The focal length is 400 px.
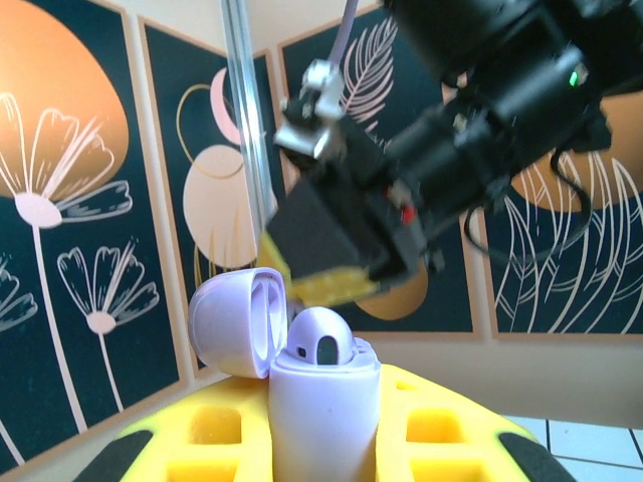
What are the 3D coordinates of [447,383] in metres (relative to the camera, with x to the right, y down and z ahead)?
(0.238, 0.260, 0.736)

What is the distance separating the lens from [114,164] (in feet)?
1.973

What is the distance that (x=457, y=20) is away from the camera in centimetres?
19.0

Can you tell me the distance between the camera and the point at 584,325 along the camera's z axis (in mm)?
624

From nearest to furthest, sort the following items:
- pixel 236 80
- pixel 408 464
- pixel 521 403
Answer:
pixel 408 464
pixel 521 403
pixel 236 80

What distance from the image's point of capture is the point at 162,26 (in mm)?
707

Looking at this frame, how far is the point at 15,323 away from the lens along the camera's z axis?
1.541ft

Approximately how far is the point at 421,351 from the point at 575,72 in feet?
2.115

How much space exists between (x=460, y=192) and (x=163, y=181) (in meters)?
0.593

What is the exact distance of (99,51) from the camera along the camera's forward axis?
598mm

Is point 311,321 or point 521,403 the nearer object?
point 311,321

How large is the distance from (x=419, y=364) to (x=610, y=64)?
0.655 metres

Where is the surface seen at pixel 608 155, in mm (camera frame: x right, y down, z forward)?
(430, -131, 586)

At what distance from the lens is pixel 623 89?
198 millimetres

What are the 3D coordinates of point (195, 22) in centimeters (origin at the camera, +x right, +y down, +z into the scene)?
(-24.6, -43.8, 78.2)

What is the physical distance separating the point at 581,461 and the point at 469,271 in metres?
0.312

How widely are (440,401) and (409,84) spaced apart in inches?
28.52

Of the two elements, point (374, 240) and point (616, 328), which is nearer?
point (374, 240)

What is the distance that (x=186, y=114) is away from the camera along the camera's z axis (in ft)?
2.423

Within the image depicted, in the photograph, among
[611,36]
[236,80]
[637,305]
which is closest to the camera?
[611,36]

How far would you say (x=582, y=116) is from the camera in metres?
0.193

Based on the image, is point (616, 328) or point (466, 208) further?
point (616, 328)

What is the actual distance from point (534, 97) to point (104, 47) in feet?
2.114
